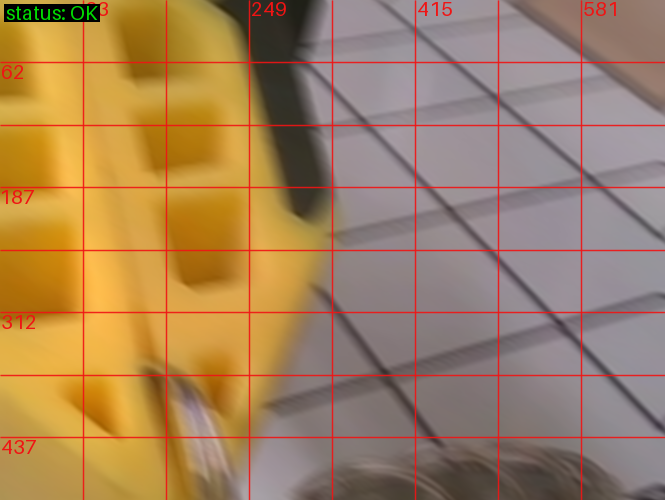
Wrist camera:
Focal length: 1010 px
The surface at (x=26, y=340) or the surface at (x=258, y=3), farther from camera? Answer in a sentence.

Between the surface at (x=26, y=340) and the surface at (x=258, y=3), the object deeper in the scene is the surface at (x=258, y=3).

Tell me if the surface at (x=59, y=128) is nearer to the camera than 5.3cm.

No.

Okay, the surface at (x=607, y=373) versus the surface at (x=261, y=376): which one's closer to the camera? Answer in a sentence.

In the depth comparison of the surface at (x=607, y=373) and the surface at (x=261, y=376), the closer one is the surface at (x=261, y=376).

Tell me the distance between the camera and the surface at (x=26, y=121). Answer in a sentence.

The camera sees the surface at (x=26, y=121) at a depth of 10.2cm.

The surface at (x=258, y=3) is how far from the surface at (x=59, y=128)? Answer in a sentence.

The surface at (x=258, y=3) lies at a distance from the surface at (x=59, y=128) of about 3.0cm.

